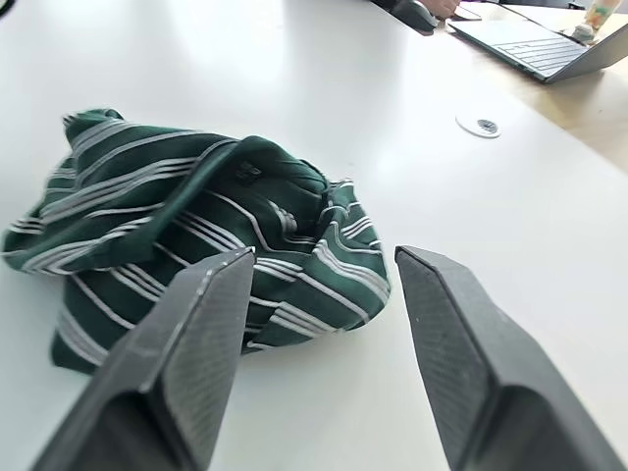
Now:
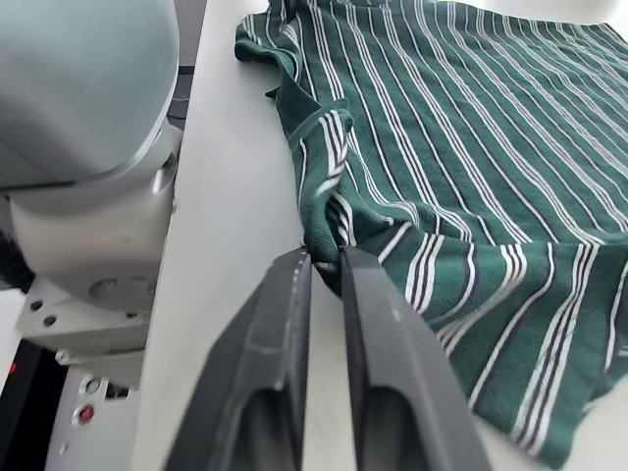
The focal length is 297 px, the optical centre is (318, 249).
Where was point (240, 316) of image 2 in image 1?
on the gripper
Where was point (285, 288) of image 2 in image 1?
on the gripper
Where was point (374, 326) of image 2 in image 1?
on the gripper
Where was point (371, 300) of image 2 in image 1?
on the gripper
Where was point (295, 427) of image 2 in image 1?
on the gripper
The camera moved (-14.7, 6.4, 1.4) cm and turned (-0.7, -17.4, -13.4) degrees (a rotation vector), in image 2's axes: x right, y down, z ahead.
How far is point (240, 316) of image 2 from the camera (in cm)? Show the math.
Match in image 1: it moves with the camera, so can't triangulate
Depth ~ 6.9 cm
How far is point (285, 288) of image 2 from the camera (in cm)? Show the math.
Match in image 1: it moves with the camera, so can't triangulate
Depth ~ 7.2 cm
